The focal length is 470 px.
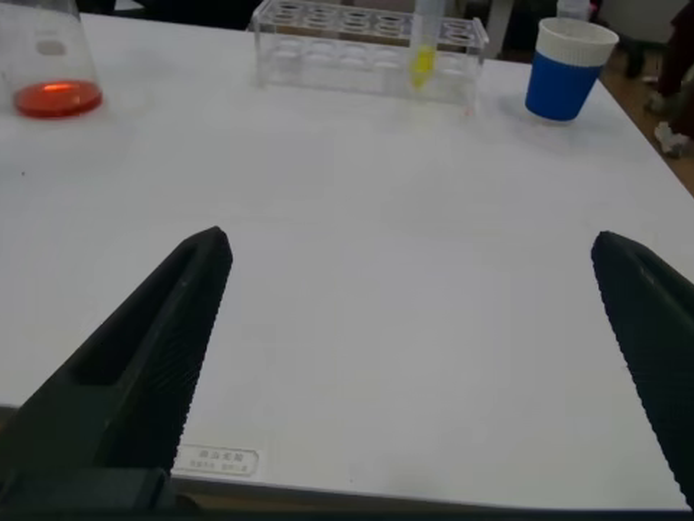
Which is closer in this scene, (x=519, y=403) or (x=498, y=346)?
(x=519, y=403)

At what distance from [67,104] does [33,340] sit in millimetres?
264

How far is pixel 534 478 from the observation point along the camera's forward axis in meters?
0.22

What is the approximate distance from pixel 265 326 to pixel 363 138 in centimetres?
24.0

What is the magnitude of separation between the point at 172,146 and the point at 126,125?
0.06m

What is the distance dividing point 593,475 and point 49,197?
1.307 feet

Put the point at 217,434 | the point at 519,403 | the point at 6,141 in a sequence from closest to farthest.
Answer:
the point at 217,434 < the point at 519,403 < the point at 6,141

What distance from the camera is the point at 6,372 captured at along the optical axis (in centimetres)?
25.2

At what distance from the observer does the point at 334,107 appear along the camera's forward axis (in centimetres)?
49.6

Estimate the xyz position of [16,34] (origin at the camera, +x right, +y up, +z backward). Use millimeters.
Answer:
(-262, 180, -390)

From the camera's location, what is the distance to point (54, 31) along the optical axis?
1.315 ft

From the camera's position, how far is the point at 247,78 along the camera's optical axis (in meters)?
0.54

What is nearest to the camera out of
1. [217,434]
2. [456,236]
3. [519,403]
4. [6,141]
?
[217,434]

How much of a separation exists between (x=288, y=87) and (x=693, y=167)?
6.971 feet

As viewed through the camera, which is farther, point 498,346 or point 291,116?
point 291,116

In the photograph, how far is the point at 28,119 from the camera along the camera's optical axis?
440 mm

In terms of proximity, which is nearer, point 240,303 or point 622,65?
point 240,303

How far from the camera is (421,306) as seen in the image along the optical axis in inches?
11.86

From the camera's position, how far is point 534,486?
0.22 meters

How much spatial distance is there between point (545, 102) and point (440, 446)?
406mm

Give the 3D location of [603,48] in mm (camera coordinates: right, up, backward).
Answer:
(250, 207, -441)

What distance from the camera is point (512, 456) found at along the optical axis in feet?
0.75

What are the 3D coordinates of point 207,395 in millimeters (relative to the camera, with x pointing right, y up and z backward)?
(-72, -70, -247)
